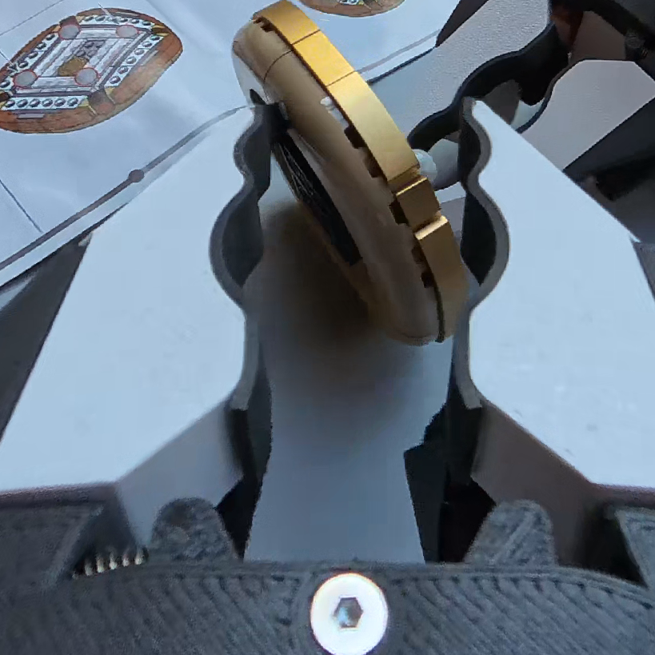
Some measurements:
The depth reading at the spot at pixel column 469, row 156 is 120 millimetres.
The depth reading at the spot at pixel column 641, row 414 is 72 millimetres.
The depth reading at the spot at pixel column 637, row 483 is 67 millimetres.
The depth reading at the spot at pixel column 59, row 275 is 92 millimetres.
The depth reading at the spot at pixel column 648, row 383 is 74 millimetres.
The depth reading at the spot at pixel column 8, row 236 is 206 millimetres.
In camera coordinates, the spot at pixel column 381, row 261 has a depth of 147 millimetres.
